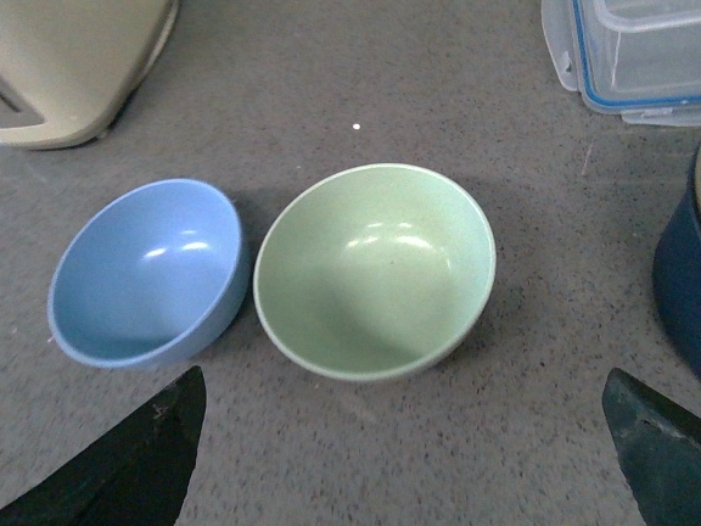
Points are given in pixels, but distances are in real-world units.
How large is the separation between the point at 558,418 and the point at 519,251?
0.102m

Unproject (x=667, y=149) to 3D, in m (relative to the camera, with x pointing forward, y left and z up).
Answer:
(0.304, -0.201, 0.072)

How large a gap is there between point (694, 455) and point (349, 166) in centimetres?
31.9

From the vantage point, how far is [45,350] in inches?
13.98

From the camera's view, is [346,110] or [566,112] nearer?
[566,112]

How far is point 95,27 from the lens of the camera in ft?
1.441

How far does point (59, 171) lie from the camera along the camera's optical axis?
1.534 feet

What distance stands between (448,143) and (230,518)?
28.4cm

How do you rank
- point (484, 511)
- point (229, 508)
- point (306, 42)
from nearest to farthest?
point (484, 511), point (229, 508), point (306, 42)

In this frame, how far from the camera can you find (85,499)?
63 millimetres

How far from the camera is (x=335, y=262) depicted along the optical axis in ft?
1.018

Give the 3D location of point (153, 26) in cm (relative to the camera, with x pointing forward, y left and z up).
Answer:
(51.3, 20.7, 25.0)

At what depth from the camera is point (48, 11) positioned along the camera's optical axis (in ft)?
1.289

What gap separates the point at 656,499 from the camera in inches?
3.28

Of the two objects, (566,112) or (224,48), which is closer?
(566,112)

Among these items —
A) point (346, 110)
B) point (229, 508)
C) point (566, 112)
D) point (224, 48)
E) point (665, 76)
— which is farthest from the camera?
point (224, 48)

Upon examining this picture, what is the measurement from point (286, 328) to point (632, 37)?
0.846ft

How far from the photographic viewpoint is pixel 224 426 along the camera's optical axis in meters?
0.291

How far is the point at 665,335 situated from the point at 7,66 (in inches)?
19.47

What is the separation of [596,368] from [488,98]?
21.8 centimetres

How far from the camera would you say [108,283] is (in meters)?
0.333

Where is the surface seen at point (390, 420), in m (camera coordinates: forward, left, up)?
(0.267, -0.022, -0.087)

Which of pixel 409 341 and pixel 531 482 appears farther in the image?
pixel 409 341
